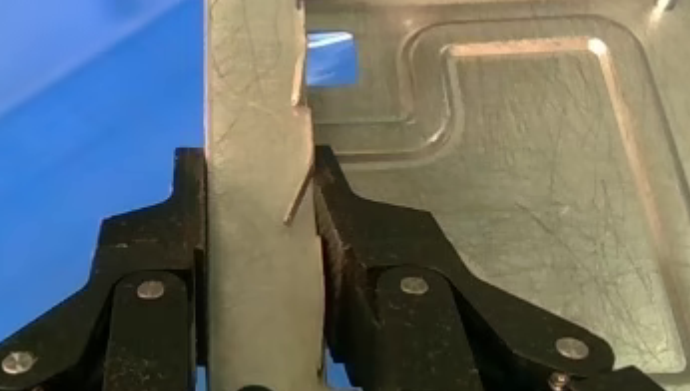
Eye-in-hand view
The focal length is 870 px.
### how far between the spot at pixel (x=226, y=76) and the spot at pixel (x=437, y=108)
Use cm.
4.8cm

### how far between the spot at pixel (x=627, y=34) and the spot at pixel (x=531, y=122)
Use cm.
3.3cm

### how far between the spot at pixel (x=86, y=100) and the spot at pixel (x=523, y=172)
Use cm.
15.6cm

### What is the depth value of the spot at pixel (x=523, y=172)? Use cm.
18.7cm

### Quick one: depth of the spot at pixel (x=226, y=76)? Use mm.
171mm

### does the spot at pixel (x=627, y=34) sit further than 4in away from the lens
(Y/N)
Y

